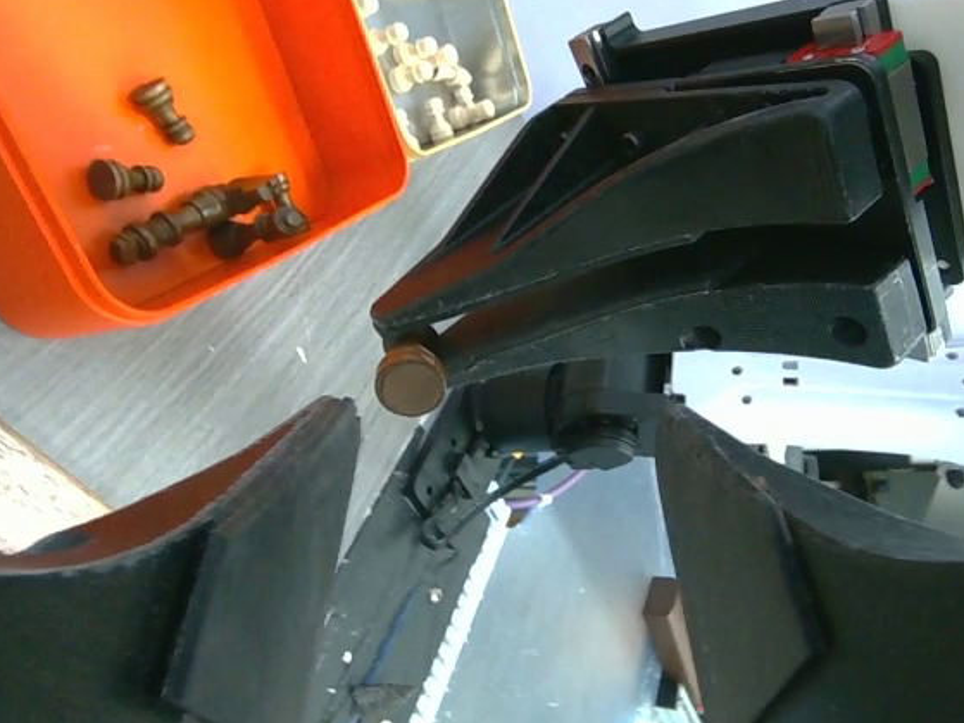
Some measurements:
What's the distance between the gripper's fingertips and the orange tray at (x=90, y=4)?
Around 9.9 inches.
